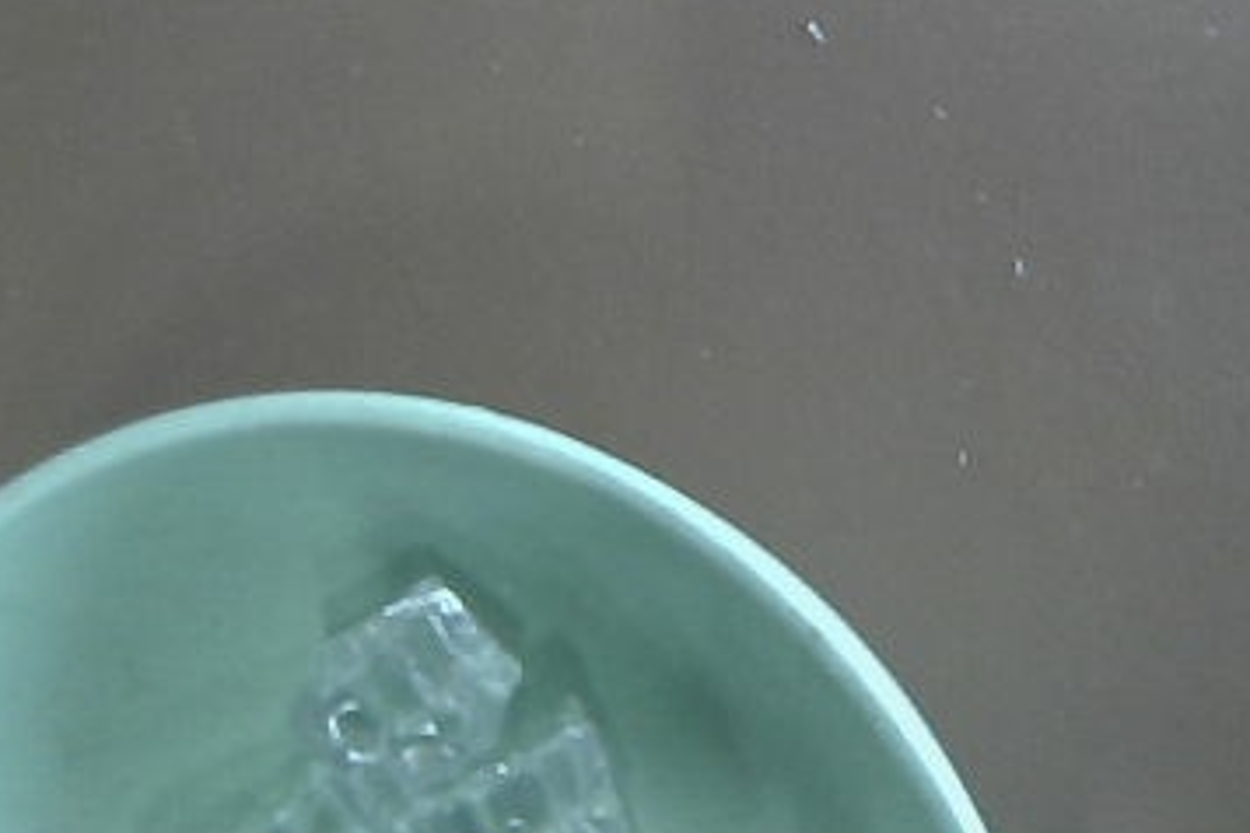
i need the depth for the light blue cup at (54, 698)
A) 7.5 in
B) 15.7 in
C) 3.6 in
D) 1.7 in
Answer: A
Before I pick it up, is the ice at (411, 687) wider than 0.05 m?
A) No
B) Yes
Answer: A
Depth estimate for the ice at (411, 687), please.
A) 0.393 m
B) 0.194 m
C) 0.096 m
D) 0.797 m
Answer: B
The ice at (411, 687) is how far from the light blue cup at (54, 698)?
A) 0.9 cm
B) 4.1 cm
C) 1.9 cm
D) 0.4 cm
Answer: B
